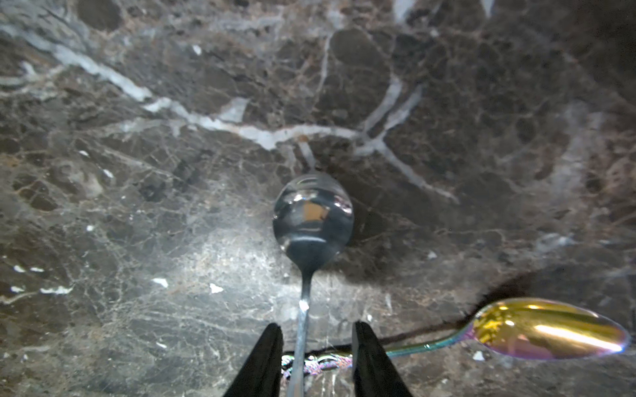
1. If the hand keeps moving straight where it points, how far until the fingertips are level with the spoon at (531, 328) (inches)? Digits only.
0.3
2. left/right distance from the fingertips to the spoon at (531, 328)
Give it in inches.
right 4.0
